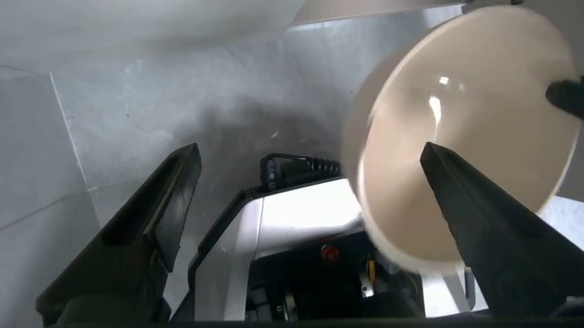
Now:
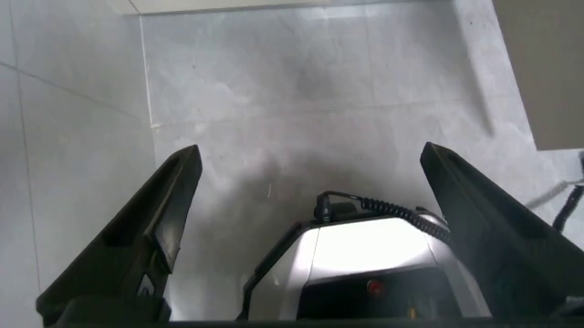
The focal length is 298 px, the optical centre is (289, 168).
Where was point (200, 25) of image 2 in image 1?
[126, 62]
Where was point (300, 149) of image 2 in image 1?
hidden
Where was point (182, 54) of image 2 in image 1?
[109, 100]
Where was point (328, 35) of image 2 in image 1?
[288, 59]
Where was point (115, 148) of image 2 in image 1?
[38, 265]
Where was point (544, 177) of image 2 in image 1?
hidden
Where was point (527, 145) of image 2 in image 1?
hidden
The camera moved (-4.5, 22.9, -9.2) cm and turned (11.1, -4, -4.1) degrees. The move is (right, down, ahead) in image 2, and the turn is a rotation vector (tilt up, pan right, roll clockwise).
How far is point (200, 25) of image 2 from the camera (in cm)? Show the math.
Match in image 1: (126, 62)
Lens distortion: small
Corrected for the turn = (126, 62) rotated by (-11.1, 4, 4.1) degrees = (165, 116)
Disparity in y = 116 - 25 = 91 px
Pixels from centre = 116 - 168 = -52 px
Depth = (focal length × move down - pixels from centre × move ahead) / disparity = (298 × 22.9 - (-52) × (-9.2)) / 91 = (6824.2 - 478.4) / 91 = 6345.8 / 91 = 69.7 cm
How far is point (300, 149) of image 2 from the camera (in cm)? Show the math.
Match in image 1: hidden, so can't triangulate
Depth ≈ 73.4 cm
